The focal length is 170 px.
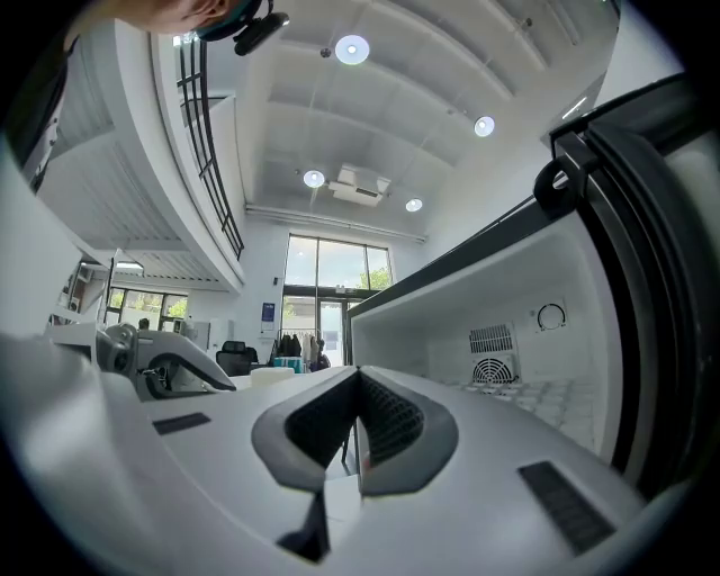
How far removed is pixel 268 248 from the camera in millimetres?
4092

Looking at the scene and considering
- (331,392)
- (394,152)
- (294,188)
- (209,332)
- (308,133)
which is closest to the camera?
(331,392)

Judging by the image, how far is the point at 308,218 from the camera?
443.0 centimetres

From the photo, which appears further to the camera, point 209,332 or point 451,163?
point 451,163

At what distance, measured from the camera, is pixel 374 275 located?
16.711 ft

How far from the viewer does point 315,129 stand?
3.056 m

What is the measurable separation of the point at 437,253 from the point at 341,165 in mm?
3786

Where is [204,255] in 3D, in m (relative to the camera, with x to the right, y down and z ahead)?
(-2.524, -0.463, 2.146)

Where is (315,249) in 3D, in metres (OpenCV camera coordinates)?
(-1.294, -1.012, 4.696)

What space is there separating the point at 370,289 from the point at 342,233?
1892 mm

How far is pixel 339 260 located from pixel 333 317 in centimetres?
164.4

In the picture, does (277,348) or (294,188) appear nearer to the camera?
(277,348)

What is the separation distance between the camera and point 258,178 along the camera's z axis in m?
3.647

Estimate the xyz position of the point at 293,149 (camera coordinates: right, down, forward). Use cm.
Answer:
(-167.6, -335.1, 337.7)

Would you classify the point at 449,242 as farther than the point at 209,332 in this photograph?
Yes

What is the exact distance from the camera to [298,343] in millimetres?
3555

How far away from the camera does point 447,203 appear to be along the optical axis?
15.100 ft

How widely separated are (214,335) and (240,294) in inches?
45.15

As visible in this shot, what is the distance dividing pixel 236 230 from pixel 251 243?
703 mm

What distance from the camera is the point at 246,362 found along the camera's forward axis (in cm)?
216.3

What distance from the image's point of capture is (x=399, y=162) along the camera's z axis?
3.972 m

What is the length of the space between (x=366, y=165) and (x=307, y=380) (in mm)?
5101

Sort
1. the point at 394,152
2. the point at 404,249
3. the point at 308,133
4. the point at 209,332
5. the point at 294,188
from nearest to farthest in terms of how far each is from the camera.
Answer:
the point at 209,332 < the point at 308,133 < the point at 394,152 < the point at 294,188 < the point at 404,249
